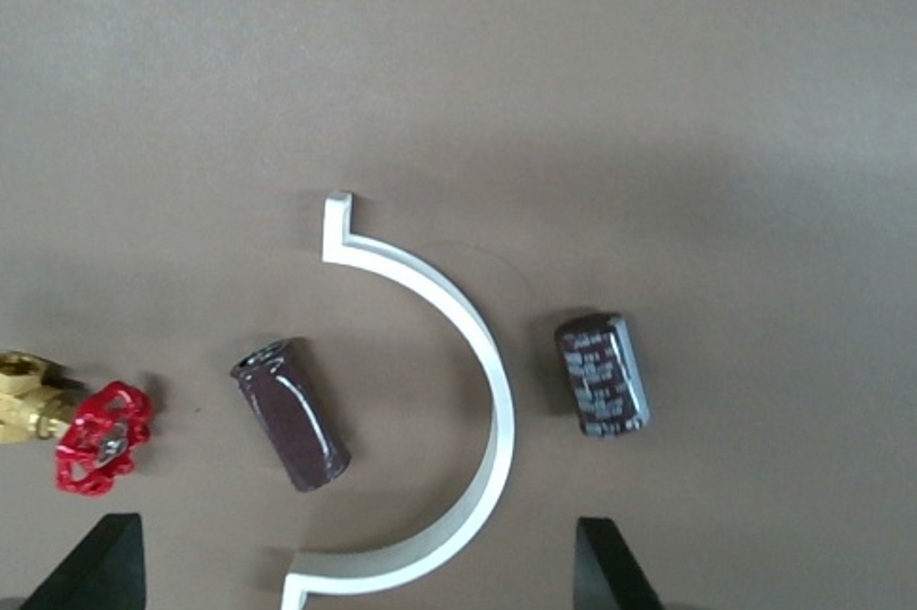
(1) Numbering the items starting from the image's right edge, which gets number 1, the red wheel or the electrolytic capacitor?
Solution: the electrolytic capacitor
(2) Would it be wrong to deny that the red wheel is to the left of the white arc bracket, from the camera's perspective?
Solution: yes
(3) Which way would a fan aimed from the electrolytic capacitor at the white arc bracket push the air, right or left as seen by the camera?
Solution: right
